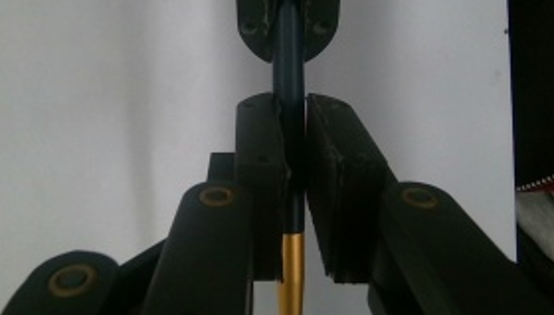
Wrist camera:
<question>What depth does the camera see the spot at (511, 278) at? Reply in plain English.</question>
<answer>5.7 centimetres from the camera.</answer>
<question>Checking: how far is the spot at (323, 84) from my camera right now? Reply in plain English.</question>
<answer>It's 18.0 centimetres away.</answer>
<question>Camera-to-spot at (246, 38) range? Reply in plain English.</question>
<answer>8.9 centimetres.</answer>
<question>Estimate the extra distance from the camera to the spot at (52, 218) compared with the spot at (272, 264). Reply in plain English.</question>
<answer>That's about 8.3 centimetres.</answer>
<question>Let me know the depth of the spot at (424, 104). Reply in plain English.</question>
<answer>It's 19.2 centimetres away.</answer>
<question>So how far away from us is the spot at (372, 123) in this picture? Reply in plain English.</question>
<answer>Around 18.7 centimetres.</answer>
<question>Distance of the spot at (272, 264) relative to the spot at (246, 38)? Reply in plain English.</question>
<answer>I'd say 4.6 centimetres.</answer>
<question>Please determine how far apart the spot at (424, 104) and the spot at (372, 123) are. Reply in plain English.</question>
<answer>The distance is about 2.6 centimetres.</answer>
